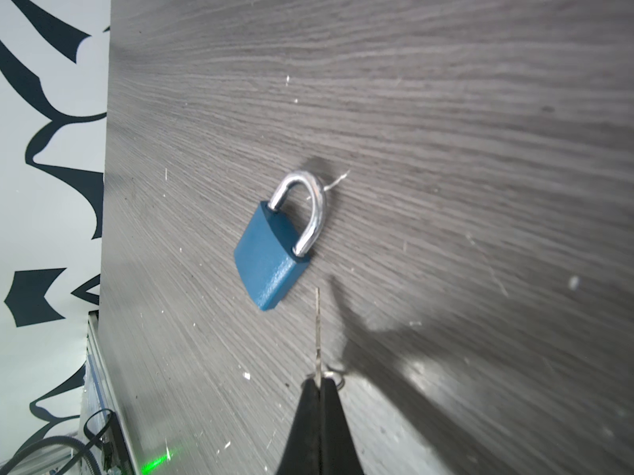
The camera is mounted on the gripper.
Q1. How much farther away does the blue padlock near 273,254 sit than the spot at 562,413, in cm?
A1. It's 5.4 cm farther away.

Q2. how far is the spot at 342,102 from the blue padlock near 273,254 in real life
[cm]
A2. 6.7 cm or so.

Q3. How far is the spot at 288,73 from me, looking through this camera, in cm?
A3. Looks like 13.0 cm.

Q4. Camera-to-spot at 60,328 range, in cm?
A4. Approximately 49.6 cm.

